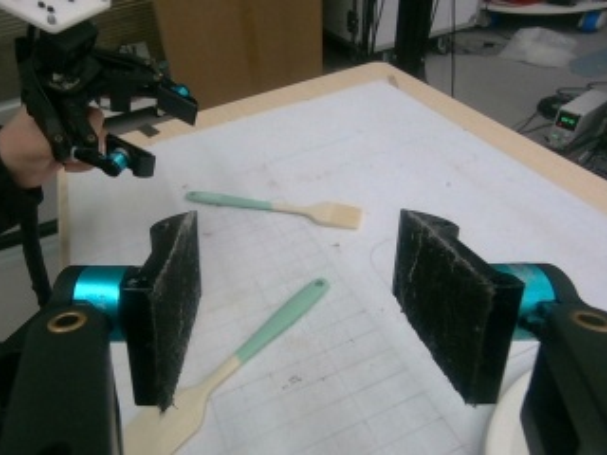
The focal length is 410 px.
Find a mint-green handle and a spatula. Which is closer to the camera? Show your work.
Mint-green handle: at (308, 296), depth ~ 35.8 cm
Spatula: at (156, 433), depth ~ 29.1 cm
Comparison: 29.1 < 35.8
Closer to the camera: spatula
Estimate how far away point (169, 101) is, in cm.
35.9
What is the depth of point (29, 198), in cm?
39.4
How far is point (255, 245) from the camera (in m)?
0.422
